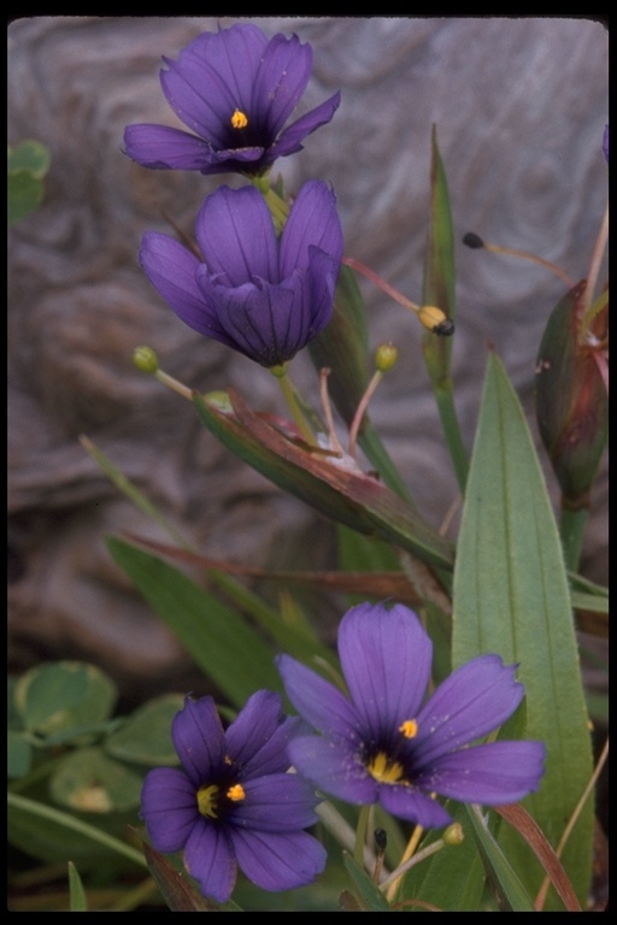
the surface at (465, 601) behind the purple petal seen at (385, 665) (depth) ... 42 mm
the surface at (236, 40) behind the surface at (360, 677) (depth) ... 29 mm
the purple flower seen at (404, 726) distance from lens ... 173 mm
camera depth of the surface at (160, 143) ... 199 mm
